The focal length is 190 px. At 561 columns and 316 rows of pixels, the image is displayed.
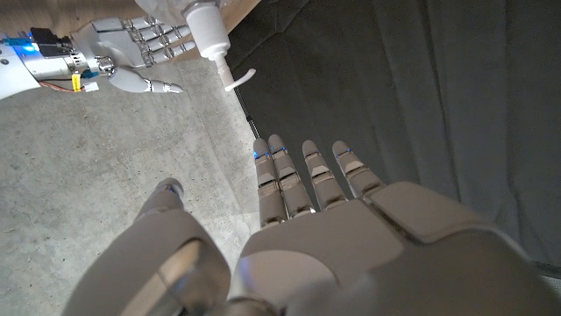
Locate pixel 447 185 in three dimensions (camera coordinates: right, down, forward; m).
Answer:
(0.482, 0.058, 0.548)

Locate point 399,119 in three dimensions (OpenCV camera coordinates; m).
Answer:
(0.350, -0.113, 0.554)

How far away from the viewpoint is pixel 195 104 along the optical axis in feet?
3.446

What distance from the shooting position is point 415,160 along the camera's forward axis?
574 mm

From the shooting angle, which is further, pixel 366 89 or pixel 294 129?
pixel 294 129

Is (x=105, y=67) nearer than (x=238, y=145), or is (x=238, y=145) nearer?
(x=105, y=67)

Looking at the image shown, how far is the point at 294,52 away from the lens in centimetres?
67.9

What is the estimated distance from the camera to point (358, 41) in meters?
0.533

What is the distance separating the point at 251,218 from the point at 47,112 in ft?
3.109

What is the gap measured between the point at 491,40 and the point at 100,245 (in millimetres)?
1273

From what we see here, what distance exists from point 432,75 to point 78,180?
1176mm

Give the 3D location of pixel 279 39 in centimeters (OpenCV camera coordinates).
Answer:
(1.1, -40.5, 70.0)

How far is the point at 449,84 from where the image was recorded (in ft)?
1.481

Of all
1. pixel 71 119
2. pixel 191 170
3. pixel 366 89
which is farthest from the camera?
pixel 191 170

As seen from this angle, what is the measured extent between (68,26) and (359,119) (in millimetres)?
746

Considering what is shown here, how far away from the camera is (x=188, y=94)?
40.71 inches

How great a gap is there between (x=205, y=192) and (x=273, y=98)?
1.866 feet

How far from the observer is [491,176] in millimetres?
476

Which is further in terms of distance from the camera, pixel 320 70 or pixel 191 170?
pixel 191 170

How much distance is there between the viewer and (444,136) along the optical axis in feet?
1.643

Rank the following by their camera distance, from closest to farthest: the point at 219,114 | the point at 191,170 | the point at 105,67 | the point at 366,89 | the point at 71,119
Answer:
the point at 105,67
the point at 366,89
the point at 71,119
the point at 191,170
the point at 219,114

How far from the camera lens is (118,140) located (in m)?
0.822

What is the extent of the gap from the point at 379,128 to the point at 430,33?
0.776ft
